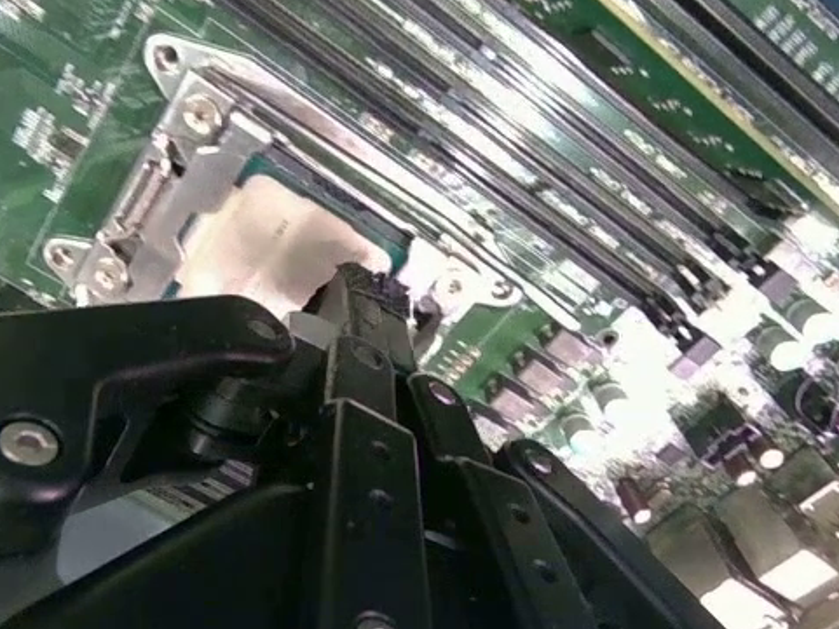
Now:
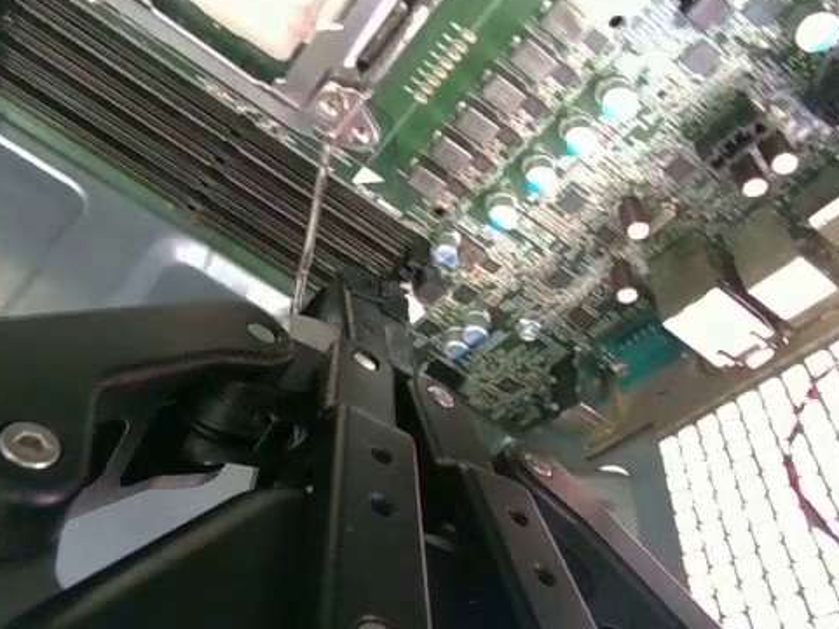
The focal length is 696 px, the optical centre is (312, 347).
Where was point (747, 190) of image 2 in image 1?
[740, 481]
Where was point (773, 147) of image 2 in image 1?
[760, 444]
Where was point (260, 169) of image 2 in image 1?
hidden
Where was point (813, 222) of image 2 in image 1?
[803, 507]
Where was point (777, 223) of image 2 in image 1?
[765, 501]
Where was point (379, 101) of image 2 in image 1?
hidden
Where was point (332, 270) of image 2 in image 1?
hidden
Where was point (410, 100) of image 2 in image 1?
hidden
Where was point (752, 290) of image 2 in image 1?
[762, 577]
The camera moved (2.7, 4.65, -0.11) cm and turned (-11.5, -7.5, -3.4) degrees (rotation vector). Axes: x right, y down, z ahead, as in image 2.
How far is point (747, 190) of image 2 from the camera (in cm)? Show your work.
In image 1: (740, 481)
Lens distortion: small
With the camera's turn undone = (740, 481) rotated by (11.5, 7.5, 3.4) degrees = (860, 375)
Shift in y = 375 - 190 = 185 px
Pixels from centre = 375 - 347 = 28 px
Depth = (focal length · move down - pixels from centre · move ahead) / shift = (696 · 4.65 - 28 · (-0.11)) / 185 = (3236.4 - (-3.08)) / 185 = 3239.48 / 185 = 17.5 cm
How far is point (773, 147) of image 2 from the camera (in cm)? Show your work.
In image 1: (760, 444)
Lens distortion: small
With the camera's turn undone = (760, 444) rotated by (11.5, 7.5, 3.4) degrees = (892, 338)
Shift in y = 338 - 147 = 191 px
Pixels from centre = 338 - 347 = -9 px
Depth = (focal length · move down - pixels from centre · move ahead) / shift = (696 · 4.65 - (-9) · (-0.11)) / 191 = (3236.4 - 0.99) / 191 = 3235.41 / 191 = 16.9 cm
